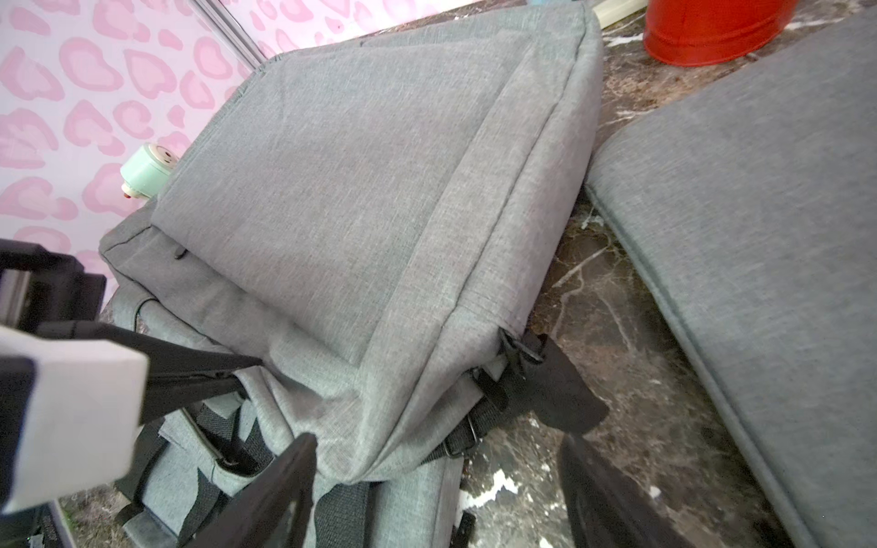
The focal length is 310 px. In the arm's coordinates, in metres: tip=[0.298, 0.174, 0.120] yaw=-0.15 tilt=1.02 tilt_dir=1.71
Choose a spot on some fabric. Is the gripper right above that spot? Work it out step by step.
Fabric: pixel (732, 187)
Spot straight below the gripper: (516, 451)
Offset right in the image ≈ 0.134 m
Offset up in the image ≈ 0.114 m
Image right, in the arm's axes = (cos(yaw), sin(yaw)) = (cos(-0.15), sin(-0.15)) = (0.989, -0.149)
Image up, in the arm's axes = (-sin(yaw), cos(yaw)) = (0.149, 0.989)
Move = offset right × image right + offset up × image up = 0.134 × (0.989, -0.149) + 0.114 × (0.149, 0.989) = (0.150, 0.093) m
New position = tip + move = (0.298, 0.174) + (0.150, 0.093) = (0.448, 0.267) m
Distance to move = √(0.150² + 0.093²) = 0.176 m
Lined up (within 0.02 m)? 0.176 ≥ 0.02, so no
